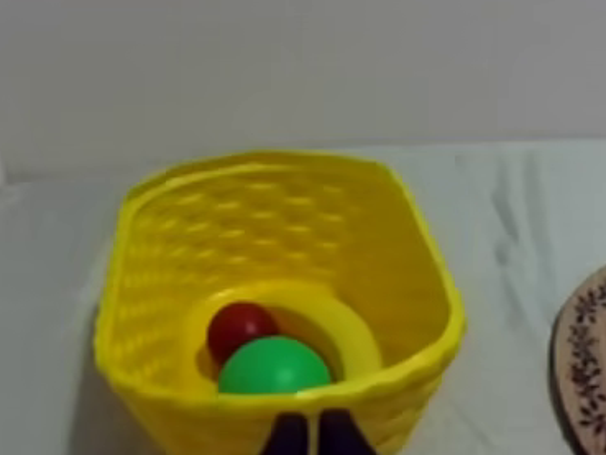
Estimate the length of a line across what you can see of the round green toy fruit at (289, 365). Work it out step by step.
True size ≈ 6.0 cm
Edges: (224, 365), (325, 365)
Size in pixels = 325 - 224 = 101 px
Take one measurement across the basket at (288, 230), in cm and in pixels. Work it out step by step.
True size ≈ 19.3 cm
Edges: (96, 353), (449, 274)
Size in pixels = √((449 - 96)² + (353 - 274)²) = 362 px
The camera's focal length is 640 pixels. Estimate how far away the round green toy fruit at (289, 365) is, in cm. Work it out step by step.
Depth = focal length × true size / size in pixels = 640 × 6.0 / 101 = 38.0 cm
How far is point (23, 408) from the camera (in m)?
0.433
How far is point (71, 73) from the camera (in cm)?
65.8
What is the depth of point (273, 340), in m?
0.373
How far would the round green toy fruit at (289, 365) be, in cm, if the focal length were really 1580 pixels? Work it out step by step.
Depth = focal length × true size / size in pixels = 1580 × 6.0 / 101 = 93.9 cm
